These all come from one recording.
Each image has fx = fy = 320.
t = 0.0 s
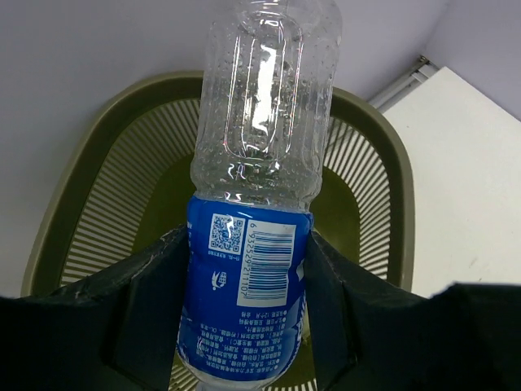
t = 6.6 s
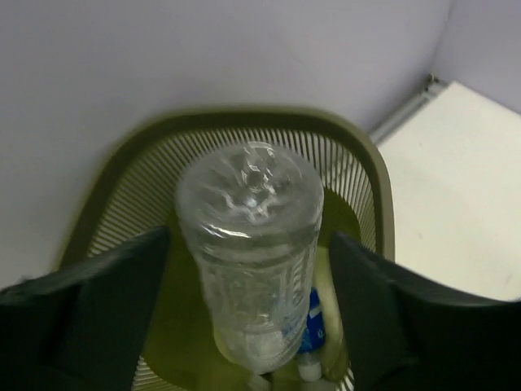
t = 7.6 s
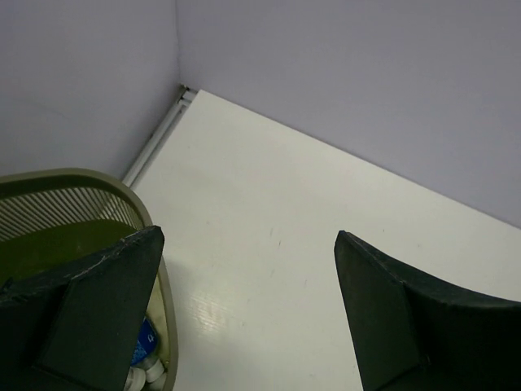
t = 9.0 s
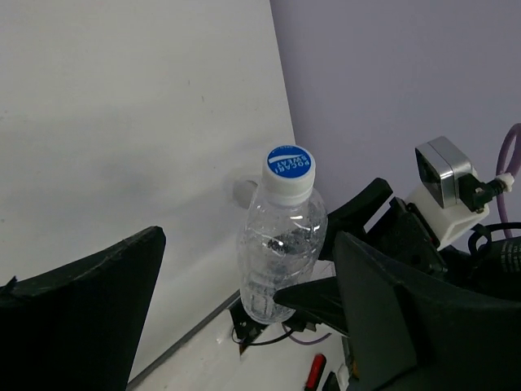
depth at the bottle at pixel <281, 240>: 222 mm
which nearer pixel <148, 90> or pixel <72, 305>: pixel <72, 305>
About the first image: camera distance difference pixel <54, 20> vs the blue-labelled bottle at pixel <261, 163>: 60 mm
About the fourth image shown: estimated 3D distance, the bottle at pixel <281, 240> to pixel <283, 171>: 57 mm
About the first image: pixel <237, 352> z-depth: 123 mm
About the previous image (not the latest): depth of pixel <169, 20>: 565 mm
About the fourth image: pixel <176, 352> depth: 521 mm
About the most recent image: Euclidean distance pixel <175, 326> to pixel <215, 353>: 117 mm
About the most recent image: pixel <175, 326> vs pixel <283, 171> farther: pixel <175, 326>
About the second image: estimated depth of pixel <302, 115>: 264 mm
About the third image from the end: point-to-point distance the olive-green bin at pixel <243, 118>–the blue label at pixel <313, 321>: 278 mm
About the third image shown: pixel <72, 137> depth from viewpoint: 456 mm
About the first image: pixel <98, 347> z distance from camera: 64 mm
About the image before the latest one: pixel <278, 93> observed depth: 646 mm
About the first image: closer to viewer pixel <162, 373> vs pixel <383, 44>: pixel <162, 373>
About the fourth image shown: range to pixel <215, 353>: 588 mm
